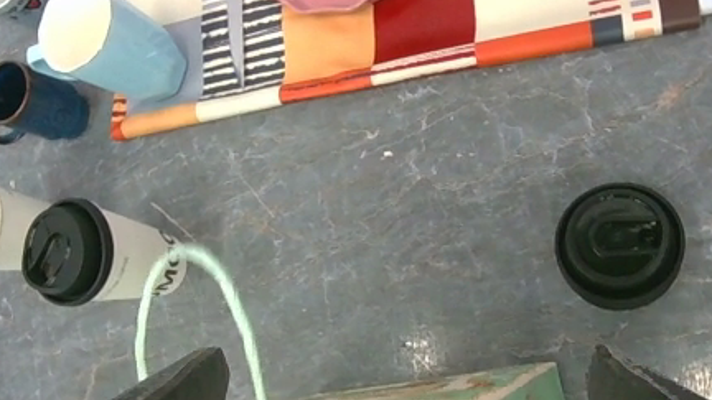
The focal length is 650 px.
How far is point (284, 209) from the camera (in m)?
0.59
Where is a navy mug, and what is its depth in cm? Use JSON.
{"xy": [23, 102], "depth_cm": 60.9}
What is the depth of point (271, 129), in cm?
60.5
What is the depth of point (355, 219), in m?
0.57
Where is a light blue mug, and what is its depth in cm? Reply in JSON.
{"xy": [99, 41], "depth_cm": 53.5}
